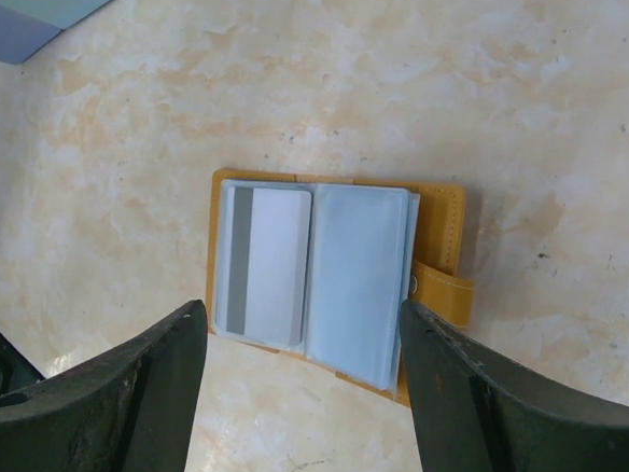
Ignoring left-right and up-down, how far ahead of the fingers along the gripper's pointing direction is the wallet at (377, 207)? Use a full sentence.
In the gripper's forward direction, the gap from the tips to the wallet at (377, 207) measures 7.1 cm.

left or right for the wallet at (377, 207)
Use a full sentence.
In the photo, the wallet at (377, 207) is found to the right of the gripper.

